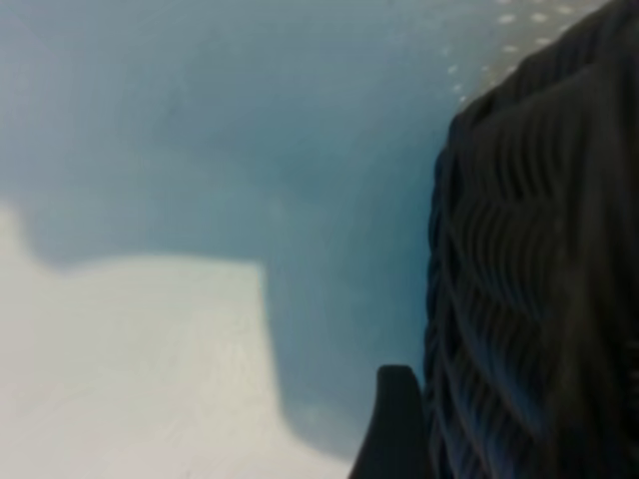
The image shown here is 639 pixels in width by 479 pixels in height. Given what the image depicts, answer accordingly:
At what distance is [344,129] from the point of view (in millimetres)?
131

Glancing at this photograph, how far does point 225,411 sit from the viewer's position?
0.458 ft

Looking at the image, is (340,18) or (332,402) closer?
(340,18)

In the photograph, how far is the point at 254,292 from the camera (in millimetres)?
134

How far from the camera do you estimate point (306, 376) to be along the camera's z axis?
0.14m

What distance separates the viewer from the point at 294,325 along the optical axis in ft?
0.46

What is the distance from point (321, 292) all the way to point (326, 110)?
0.05m

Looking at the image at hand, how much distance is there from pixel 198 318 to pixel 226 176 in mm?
37

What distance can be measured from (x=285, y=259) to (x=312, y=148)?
30 millimetres

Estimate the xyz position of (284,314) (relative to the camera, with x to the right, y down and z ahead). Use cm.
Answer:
(-1.1, 2.4, 13.8)

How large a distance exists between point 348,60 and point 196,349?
82mm

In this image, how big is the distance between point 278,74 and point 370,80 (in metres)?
0.02

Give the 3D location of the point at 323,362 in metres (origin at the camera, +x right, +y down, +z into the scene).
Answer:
(-0.001, 0.039, 0.145)

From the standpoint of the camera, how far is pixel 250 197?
0.13 metres

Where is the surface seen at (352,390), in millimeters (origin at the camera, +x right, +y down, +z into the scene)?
(8, 48, 151)

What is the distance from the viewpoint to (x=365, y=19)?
12.6cm

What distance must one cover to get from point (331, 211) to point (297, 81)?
34 millimetres

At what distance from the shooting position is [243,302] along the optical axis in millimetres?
134

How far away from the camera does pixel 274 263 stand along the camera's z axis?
0.440 feet
